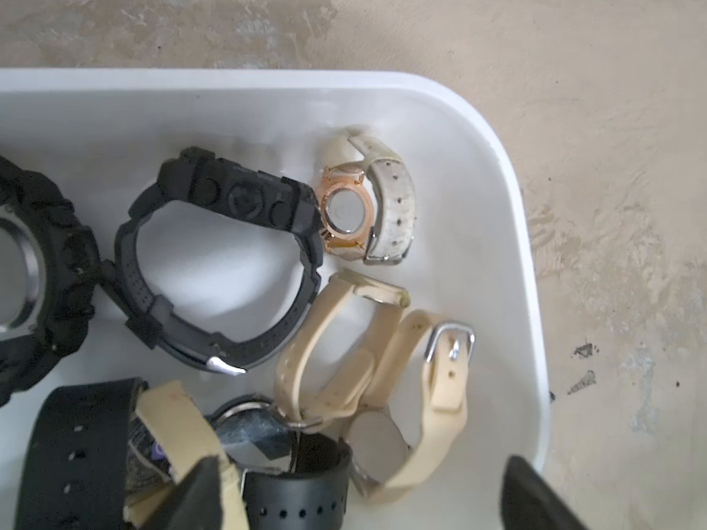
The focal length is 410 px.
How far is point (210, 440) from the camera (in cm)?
12.8
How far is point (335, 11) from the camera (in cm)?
20.2
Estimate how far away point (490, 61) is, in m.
0.236
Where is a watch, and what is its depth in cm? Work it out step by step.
Location: (258, 198)
Edges: (175, 357), (257, 171)
Apparent size = sqrt((257 - 175)**2 + (357 - 171)**2) = 203 px
True size ~ 7.0 cm
Distance from the camera = focal length * true size / apparent size = 410 * 7.0 / 203 = 14.1 cm
